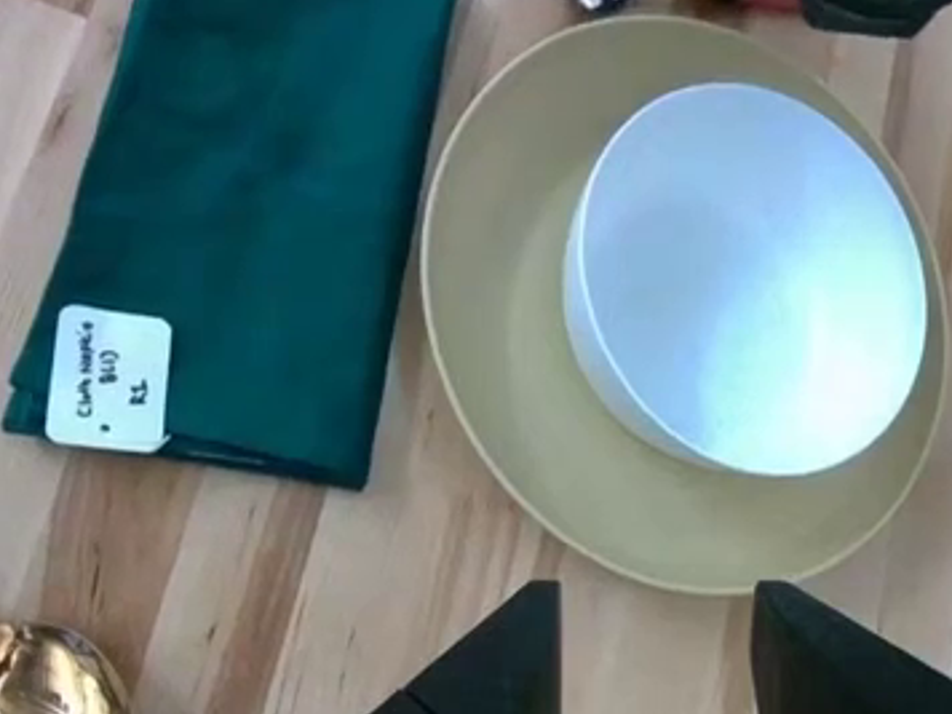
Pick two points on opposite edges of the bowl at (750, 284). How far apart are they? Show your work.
True size ~ 15.6 cm
Edge pixels: (704, 461), (794, 100)
Size in pixels = sqrt((794 - 704)**2 + (461 - 100)**2) = 372 px
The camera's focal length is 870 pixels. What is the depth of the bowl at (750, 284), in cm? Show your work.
Distance = focal length * true size / size in pixels = 870 * 15.6 / 372 = 36.5 cm
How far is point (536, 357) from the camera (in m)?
0.365
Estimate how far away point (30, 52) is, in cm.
31.4
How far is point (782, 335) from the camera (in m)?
0.405
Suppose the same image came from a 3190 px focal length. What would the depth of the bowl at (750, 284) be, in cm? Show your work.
Distance = focal length * true size / size in pixels = 3190 * 15.6 / 372 = 133.8 cm
